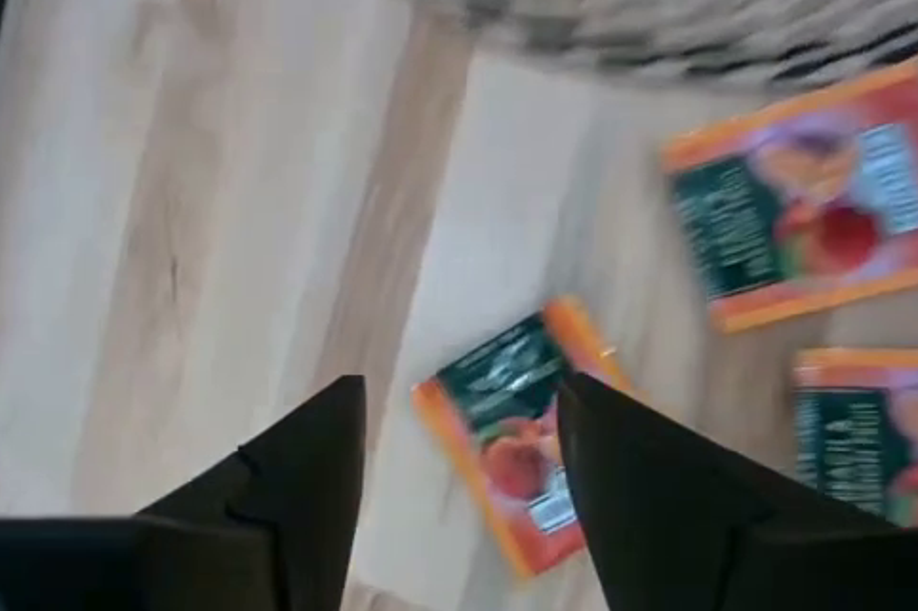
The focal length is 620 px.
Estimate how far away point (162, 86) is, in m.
0.256
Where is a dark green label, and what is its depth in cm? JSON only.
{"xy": [730, 208], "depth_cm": 19.3}
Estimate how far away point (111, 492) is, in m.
0.259
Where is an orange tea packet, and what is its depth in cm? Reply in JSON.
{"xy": [818, 183], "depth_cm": 18.7}
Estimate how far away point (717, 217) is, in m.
0.194
